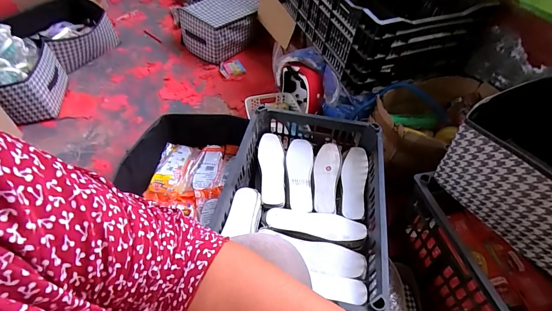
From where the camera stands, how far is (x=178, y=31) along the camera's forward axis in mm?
1890

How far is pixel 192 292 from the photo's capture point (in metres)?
0.29

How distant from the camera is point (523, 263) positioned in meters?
0.79

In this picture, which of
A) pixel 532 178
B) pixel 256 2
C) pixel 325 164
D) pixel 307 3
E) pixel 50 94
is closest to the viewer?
pixel 532 178

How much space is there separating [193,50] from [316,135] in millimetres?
1104

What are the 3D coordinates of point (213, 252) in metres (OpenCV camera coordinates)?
(-0.062, 0.096, 0.306)

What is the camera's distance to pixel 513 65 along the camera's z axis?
884 millimetres

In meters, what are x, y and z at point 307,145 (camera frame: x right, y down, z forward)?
(0.089, -0.028, 0.876)

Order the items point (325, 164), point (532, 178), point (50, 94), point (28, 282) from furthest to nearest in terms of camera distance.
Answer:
point (50, 94) > point (325, 164) > point (532, 178) > point (28, 282)

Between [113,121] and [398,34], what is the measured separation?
1.10 m

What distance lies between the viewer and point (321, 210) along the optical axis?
75.5cm

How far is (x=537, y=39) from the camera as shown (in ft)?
2.69

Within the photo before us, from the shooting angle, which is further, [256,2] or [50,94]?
[256,2]

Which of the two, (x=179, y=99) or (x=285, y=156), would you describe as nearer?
(x=285, y=156)

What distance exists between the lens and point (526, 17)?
826 millimetres

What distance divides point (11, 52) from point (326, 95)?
4.247 feet

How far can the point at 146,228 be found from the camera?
26.8 centimetres

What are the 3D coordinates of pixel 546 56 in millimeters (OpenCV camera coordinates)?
(707, -259, 811)

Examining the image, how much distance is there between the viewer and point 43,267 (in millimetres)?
186

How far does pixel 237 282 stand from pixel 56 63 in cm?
151.6

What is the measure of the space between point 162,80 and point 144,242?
1377 mm

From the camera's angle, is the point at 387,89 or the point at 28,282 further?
the point at 387,89

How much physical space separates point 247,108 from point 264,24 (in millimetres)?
474
